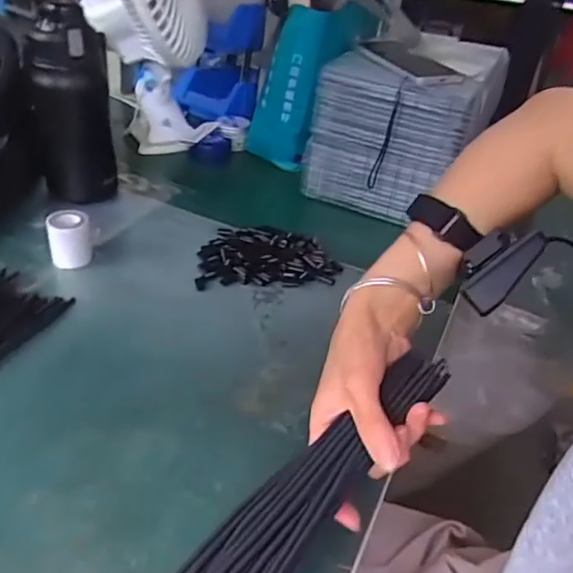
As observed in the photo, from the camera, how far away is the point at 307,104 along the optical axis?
0.86 meters

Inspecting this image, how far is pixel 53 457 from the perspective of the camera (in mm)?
442

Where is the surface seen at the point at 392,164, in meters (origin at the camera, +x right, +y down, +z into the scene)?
(0.142, -0.163, 0.762)

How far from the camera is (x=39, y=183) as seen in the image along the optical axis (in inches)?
31.10

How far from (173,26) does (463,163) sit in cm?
53.1

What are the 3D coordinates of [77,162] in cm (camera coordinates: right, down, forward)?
(-28.6, -16.9, 77.7)

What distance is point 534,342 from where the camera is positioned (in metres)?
0.91

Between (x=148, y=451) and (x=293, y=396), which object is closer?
(x=148, y=451)

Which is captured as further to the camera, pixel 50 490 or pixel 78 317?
pixel 78 317

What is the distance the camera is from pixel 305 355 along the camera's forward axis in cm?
56.5

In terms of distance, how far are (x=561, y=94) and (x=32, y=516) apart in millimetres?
486

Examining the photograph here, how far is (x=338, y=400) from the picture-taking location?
40.3 cm

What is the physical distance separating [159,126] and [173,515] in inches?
27.44

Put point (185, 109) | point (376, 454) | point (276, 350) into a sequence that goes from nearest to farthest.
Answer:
1. point (376, 454)
2. point (276, 350)
3. point (185, 109)

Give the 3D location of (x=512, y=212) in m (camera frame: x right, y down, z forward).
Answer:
(0.173, -0.057, 0.437)

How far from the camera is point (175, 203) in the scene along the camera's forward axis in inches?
32.06

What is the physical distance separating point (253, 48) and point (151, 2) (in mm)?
258

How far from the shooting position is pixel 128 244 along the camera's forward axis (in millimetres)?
716

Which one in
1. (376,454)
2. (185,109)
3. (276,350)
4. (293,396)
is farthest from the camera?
(185,109)

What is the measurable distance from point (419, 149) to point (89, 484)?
0.55m

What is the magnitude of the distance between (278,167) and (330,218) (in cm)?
15.1

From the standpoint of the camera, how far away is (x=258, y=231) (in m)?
0.73

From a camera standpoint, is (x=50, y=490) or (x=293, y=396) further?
(x=293, y=396)
